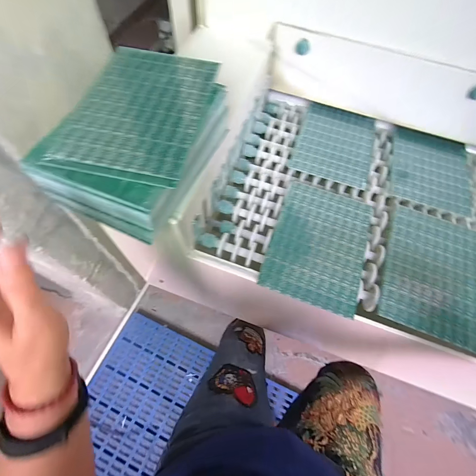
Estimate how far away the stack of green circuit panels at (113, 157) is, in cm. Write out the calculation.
Edges: (206, 60), (93, 219)
Physical size: about 24.0 cm
Size in the image = sqrt((206 - 93)^2 + (219 - 60)^2) = 195 px
Focal length: about 270 px
Distance from the camera = focal length * physical size / size in the image = 270 * 24.0 / 195 = 33.2 cm
